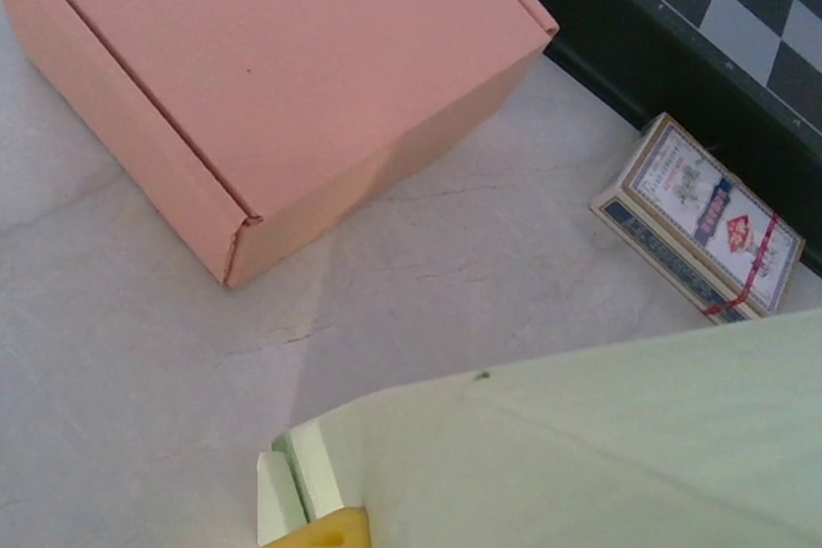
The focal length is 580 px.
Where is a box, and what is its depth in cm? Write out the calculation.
Location: (674, 205)
Opposite edges: (630, 162), (779, 300)
Span in the image = √((779 - 630)² + (300 - 162)²) = 203 px
Physical span ≈ 8.7 cm
Distance = focal length × physical span / span in the image = 580 × 8.7 / 203 = 24.9 cm
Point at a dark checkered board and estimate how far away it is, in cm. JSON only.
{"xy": [781, 21], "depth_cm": 27.6}
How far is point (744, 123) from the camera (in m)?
0.252
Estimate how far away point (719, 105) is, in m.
0.252
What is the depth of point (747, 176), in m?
0.269
